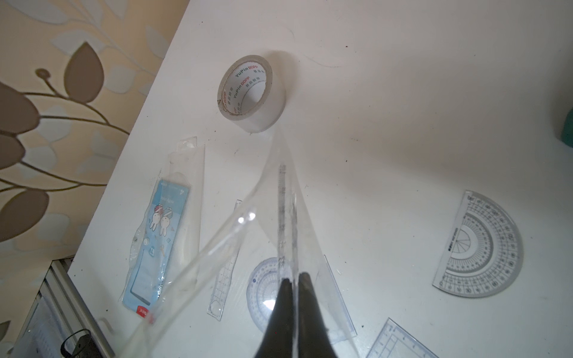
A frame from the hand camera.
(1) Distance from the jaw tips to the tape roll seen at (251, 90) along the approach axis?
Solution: About 12.2 in.
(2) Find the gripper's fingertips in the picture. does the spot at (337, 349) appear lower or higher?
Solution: Lower.
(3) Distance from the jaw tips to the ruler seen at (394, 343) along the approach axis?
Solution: About 2.0 in.
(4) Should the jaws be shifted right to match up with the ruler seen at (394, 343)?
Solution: Yes.
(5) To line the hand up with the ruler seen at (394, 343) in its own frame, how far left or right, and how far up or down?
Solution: 4.2 in right / 5.9 in down.
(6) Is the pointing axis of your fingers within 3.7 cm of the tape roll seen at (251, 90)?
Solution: No.
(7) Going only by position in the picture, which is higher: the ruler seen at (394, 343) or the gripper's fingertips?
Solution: The gripper's fingertips.
